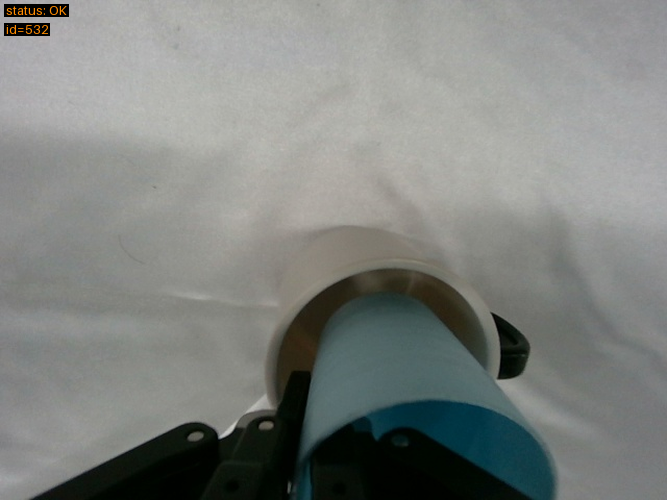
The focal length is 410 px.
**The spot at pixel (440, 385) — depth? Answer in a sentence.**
I'd estimate 11.4 cm.

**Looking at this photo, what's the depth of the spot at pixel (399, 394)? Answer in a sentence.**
Its depth is about 11.1 cm.

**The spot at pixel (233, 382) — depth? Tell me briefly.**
24.6 cm or so.

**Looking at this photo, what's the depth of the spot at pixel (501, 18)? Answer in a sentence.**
The spot at pixel (501, 18) sits about 20.8 cm away.

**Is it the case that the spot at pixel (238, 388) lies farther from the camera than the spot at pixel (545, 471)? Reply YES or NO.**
YES

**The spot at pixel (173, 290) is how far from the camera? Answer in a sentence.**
I'd estimate 22.7 cm.

